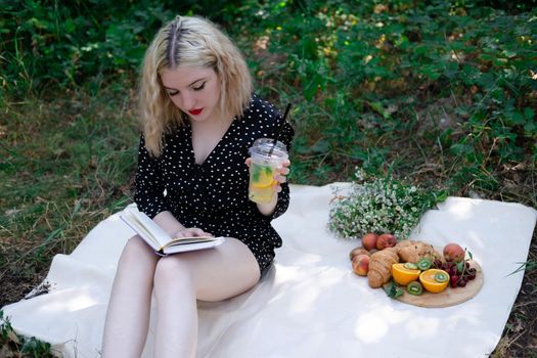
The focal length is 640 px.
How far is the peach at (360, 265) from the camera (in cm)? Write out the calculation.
Endpoints: (361, 254), (361, 276)
True size ≈ 10.8 cm
Size in the image = 276 - 254 = 22 px
Depth = focal length · true size / size in the image = 640 · 10.8 / 22 = 314.2 cm
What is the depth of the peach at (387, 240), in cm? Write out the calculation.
Endpoints: (376, 241), (396, 241)
True size ≈ 10.3 cm
Size in the image = 396 - 376 = 20 px
Depth = focal length · true size / size in the image = 640 · 10.3 / 20 = 329.6 cm
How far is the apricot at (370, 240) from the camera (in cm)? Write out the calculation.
Endpoints: (369, 232), (369, 250)
True size ≈ 9.4 cm
Size in the image = 250 - 232 = 18 px
Depth = focal length · true size / size in the image = 640 · 9.4 / 18 = 334.2 cm
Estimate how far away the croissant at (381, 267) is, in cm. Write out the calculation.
Endpoints: (381, 250), (381, 287)
True size ≈ 17.4 cm
Size in the image = 287 - 250 = 37 px
Depth = focal length · true size / size in the image = 640 · 17.4 / 37 = 301.0 cm
